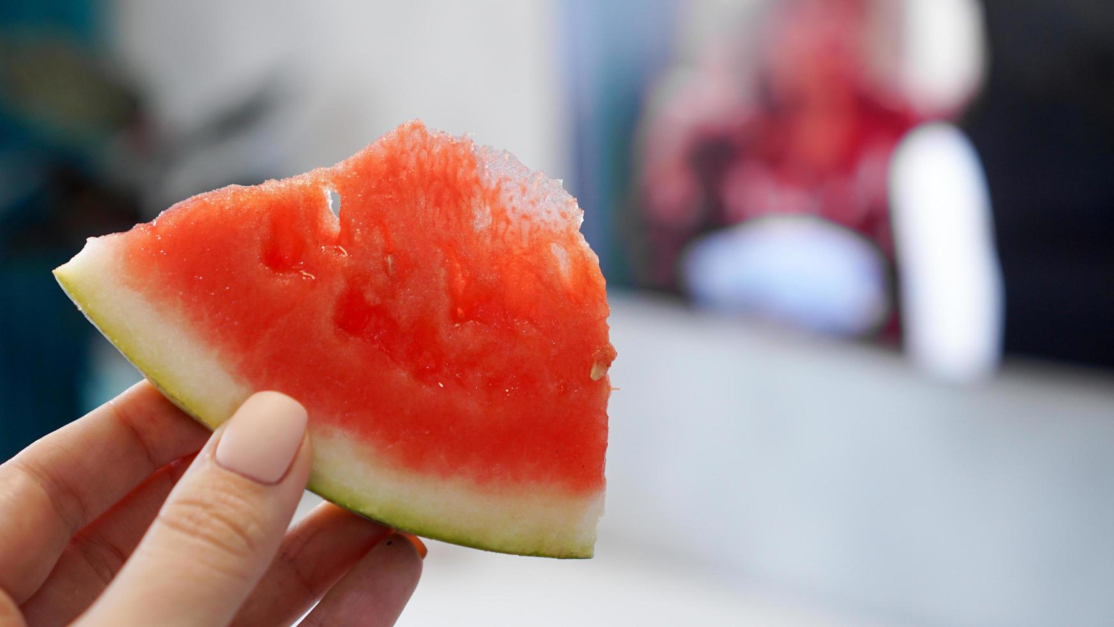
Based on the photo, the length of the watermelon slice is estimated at 94 millimetres.
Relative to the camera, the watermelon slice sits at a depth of 219 millimetres.
